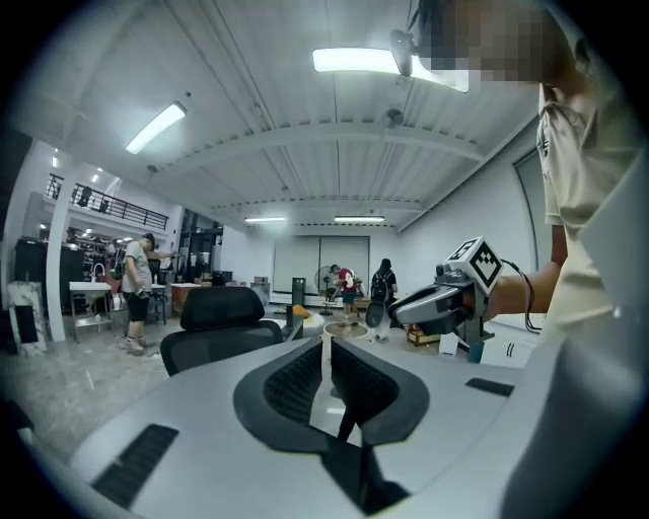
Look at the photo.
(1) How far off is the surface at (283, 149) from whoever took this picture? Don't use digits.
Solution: one hundred eighty-six centimetres
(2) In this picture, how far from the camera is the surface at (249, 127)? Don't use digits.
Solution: one hundred forty-one centimetres
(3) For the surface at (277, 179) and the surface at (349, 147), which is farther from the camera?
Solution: the surface at (277, 179)
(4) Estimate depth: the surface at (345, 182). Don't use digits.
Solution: two hundred seventy-two centimetres
